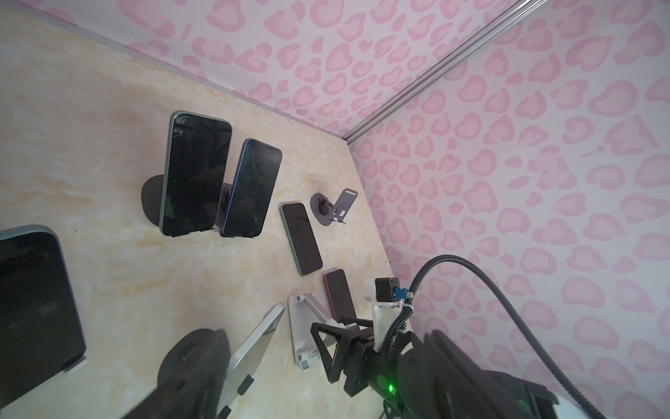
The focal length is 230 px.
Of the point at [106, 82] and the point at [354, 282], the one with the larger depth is the point at [354, 282].
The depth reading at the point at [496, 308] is 0.661 meters.
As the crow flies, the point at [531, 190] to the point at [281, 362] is 0.707 meters.
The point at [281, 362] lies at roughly 0.378 meters from the camera.
